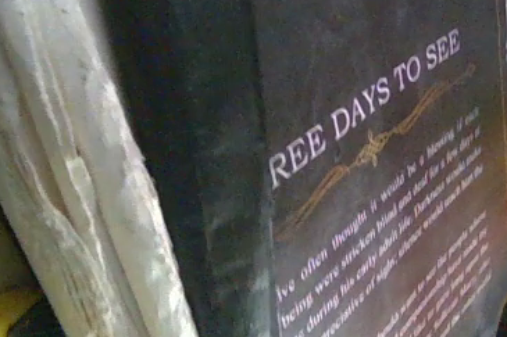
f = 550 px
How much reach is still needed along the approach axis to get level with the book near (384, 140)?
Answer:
40 millimeters.
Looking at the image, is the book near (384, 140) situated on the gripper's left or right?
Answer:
Right.
